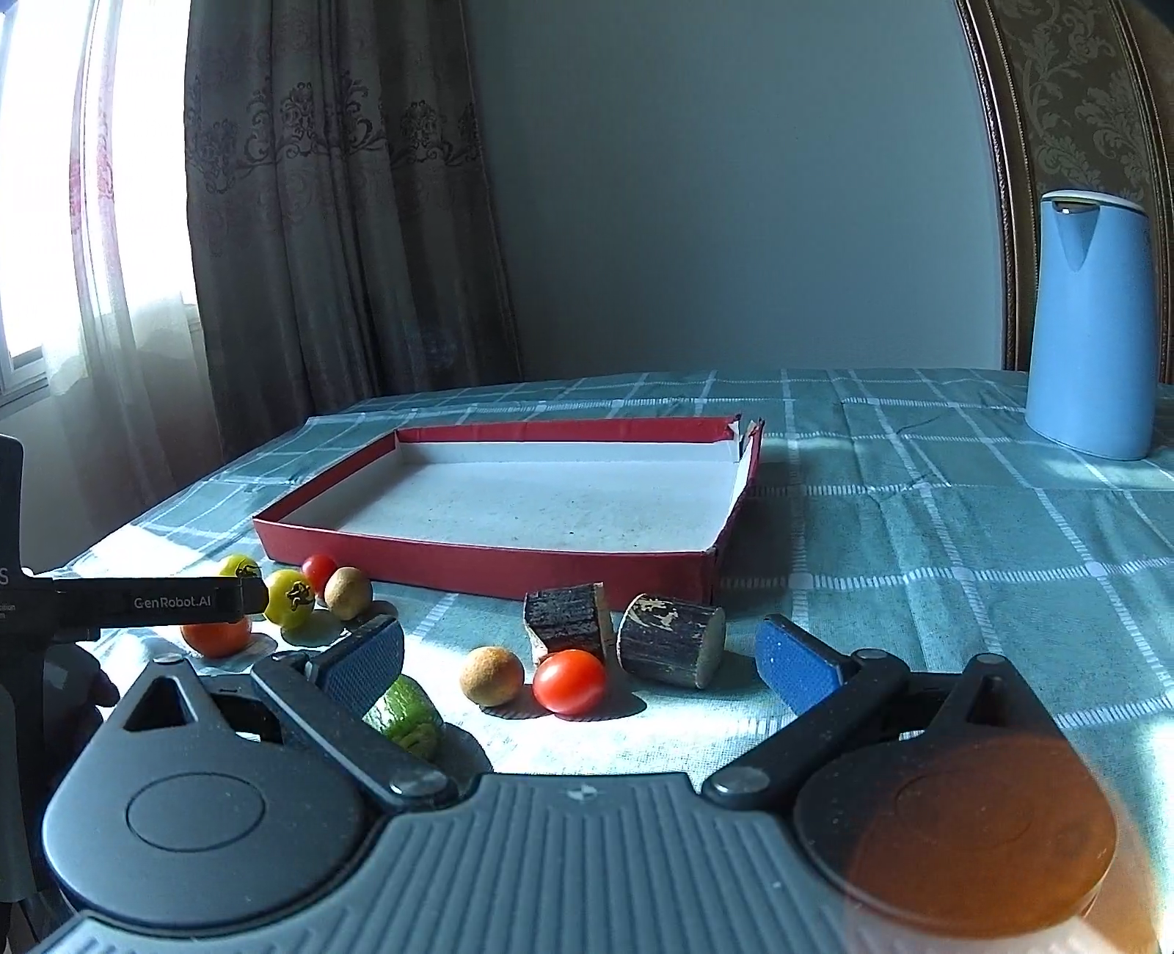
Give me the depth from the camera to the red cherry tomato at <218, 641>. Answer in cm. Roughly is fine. 24 centimeters
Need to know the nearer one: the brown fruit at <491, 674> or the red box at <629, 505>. the brown fruit
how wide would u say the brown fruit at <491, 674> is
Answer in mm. 26 millimeters
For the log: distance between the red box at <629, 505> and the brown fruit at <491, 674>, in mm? 185 millimeters
